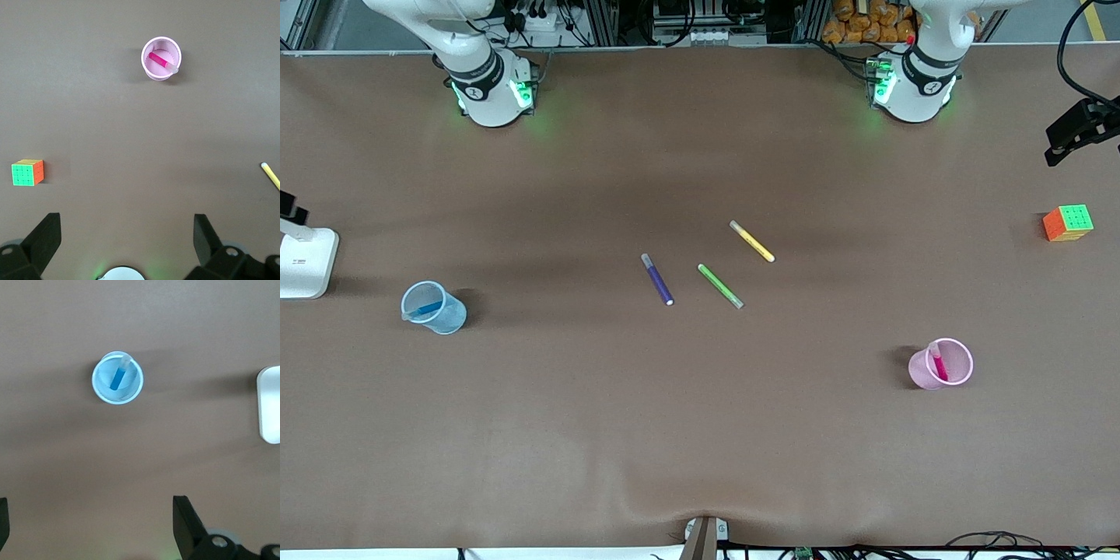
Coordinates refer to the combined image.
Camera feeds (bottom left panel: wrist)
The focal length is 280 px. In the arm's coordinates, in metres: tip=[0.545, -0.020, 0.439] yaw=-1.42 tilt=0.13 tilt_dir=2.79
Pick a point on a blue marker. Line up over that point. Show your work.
Blue marker: at (117, 374)
Going straight down, the gripper lands at: (114, 381)
Offset right in the picture ≈ 0.006 m
Offset up in the picture ≈ 0.014 m
Picture right, in the arm's axes = (cos(yaw), sin(yaw)) = (cos(-1.42), sin(-1.42)) = (0.150, -0.989)
Picture up, in the arm's axes = (-sin(yaw), cos(yaw)) = (0.989, 0.150)
Move = offset right × picture right + offset up × picture up = 0.006 × (0.150, -0.989) + 0.014 × (0.989, 0.150) = (0.015, -0.004) m
Goal = tip + move = (0.545, -0.020) + (0.015, -0.004) = (0.560, -0.024) m
Distance to move = √(0.015² + (-0.004)²) = 0.016 m
Lined up to begin with (within 0.02 m)? 0.016 < 0.02, so yes
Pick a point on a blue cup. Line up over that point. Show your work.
Blue cup: at (130, 390)
Going straight down, the gripper lands at: (114, 381)
Offset right in the picture ≈ 0.031 m
Offset up in the picture ≈ -0.013 m
Picture right, in the arm's axes = (cos(yaw), sin(yaw)) = (cos(-1.42), sin(-1.42)) = (0.150, -0.989)
Picture up, in the arm's axes = (-sin(yaw), cos(yaw)) = (0.989, 0.150)
Move = offset right × picture right + offset up × picture up = 0.031 × (0.150, -0.989) + (-0.013) × (0.989, 0.150) = (-0.008, -0.033) m
Goal = tip + move = (0.545, -0.020) + (-0.008, -0.033) = (0.537, -0.053) m
Distance to move = √((-0.008)² + (-0.033)²) = 0.034 m
Lined up to begin with (within 0.02 m)? 0.034 ≥ 0.02, so no
